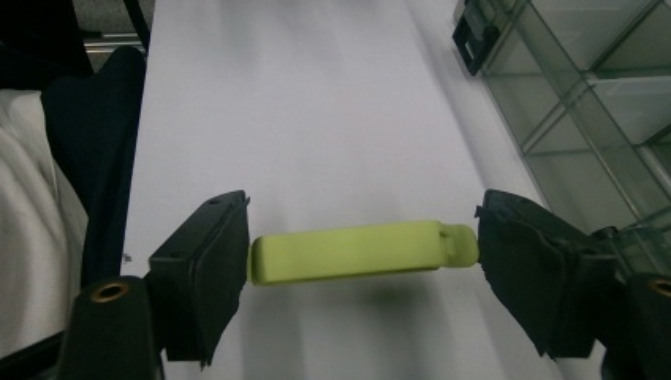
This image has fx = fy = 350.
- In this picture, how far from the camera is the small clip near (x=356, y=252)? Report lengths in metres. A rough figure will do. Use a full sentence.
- Looking through the camera, the small clip near (x=356, y=252) is about 0.08 metres away.
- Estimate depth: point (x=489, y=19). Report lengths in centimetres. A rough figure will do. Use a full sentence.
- The camera sees point (x=489, y=19) at a depth of 15 centimetres.
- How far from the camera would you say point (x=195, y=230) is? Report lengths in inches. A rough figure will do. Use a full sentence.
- Measured from the camera, point (x=195, y=230) is 3 inches away.
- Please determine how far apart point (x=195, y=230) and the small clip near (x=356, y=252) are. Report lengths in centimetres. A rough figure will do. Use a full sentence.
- Taking depth into account, point (x=195, y=230) and the small clip near (x=356, y=252) are 4 centimetres apart.
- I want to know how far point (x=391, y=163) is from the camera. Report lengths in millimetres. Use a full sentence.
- The z-distance from the camera to point (x=391, y=163) is 142 millimetres.
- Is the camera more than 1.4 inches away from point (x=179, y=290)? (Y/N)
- Y
